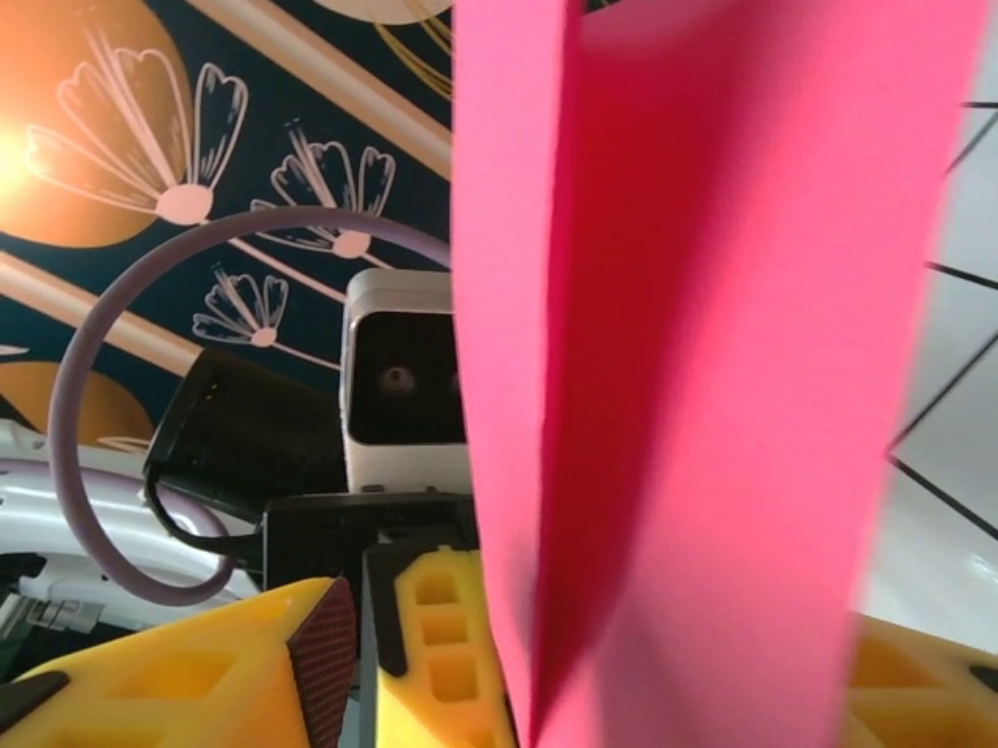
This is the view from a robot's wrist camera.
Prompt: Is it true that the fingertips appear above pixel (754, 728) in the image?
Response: yes

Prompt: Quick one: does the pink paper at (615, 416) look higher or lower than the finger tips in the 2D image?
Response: higher

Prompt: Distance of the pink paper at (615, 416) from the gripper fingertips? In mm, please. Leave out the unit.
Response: 38

